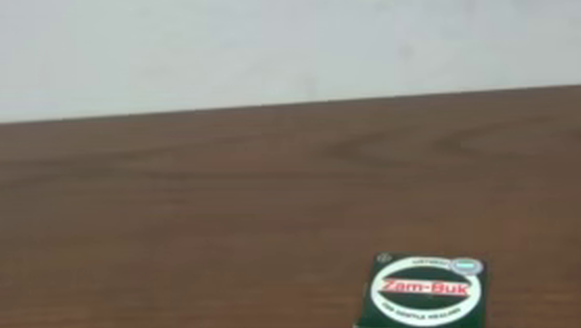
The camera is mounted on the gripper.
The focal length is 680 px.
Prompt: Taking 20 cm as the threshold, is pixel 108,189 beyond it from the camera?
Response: Yes

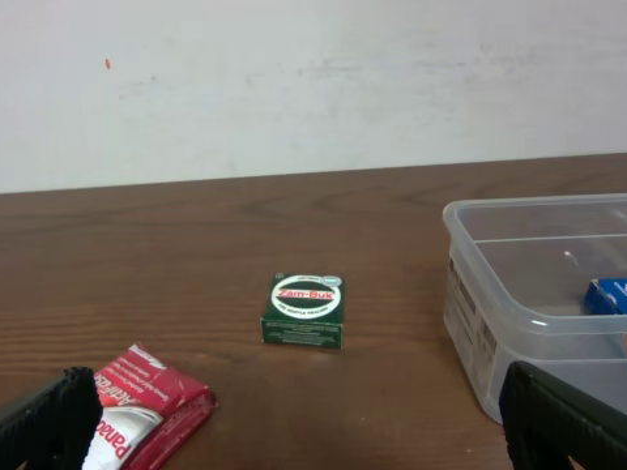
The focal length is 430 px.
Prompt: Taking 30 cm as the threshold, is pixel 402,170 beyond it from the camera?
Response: Yes

